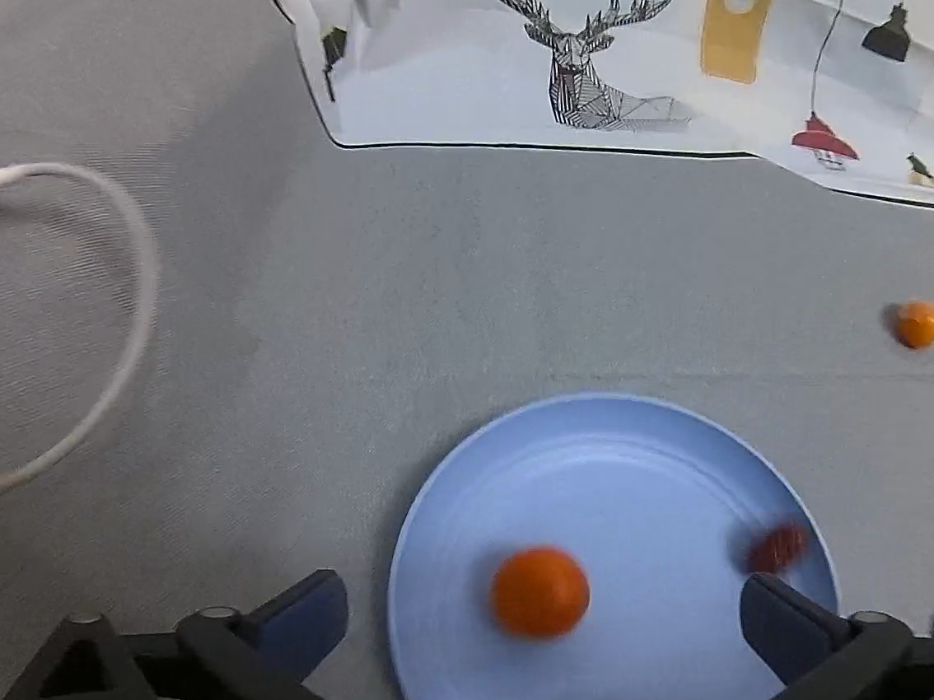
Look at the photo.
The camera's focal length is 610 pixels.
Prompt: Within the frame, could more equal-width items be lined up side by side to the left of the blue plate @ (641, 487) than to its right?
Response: Yes.

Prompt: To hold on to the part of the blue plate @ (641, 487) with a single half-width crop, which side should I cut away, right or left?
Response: Left.

